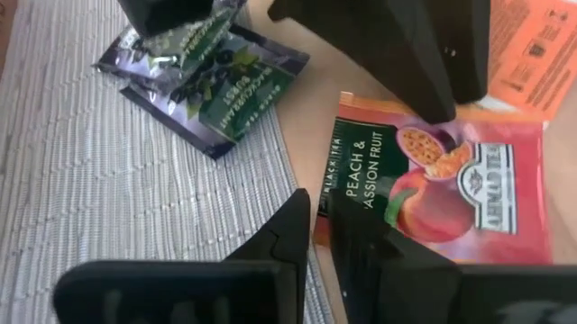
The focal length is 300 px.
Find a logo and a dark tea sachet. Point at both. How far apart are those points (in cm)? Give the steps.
Logo: pixel (485, 175), depth ≈ 11.2 cm
Dark tea sachet: pixel (211, 111), depth ≈ 13.4 cm
Difference in the image plane ≈ 11.4 cm
Depth difference = 13.4 - 11.2 = 2.2 cm
Straight-line distance = √(difference in the image plane² + depth difference²) = √(11.4² + 2.2²) = 11.6 cm
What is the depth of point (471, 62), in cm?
12.1
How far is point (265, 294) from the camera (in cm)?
3.5
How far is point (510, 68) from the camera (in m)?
0.127
